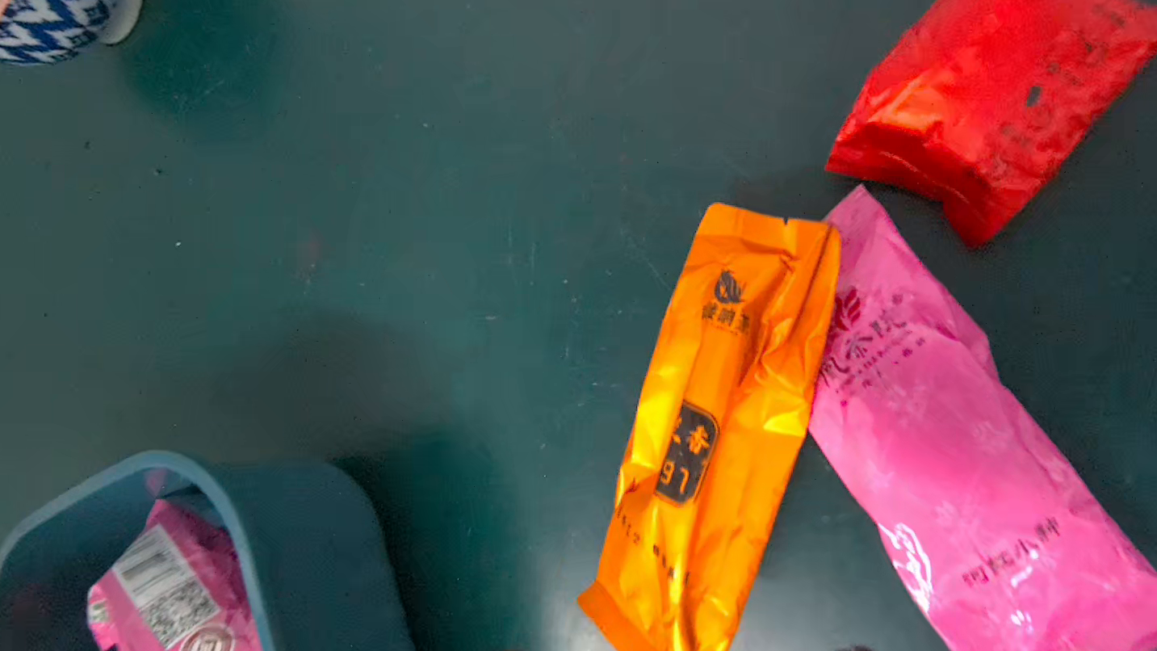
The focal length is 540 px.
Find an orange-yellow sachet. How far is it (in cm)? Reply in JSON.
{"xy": [723, 413], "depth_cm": 15.9}
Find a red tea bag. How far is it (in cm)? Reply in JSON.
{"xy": [987, 93], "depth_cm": 14.4}
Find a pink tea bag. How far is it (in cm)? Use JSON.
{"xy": [1046, 604], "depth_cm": 14.1}
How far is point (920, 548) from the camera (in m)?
0.149
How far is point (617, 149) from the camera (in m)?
0.213
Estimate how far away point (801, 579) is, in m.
0.185
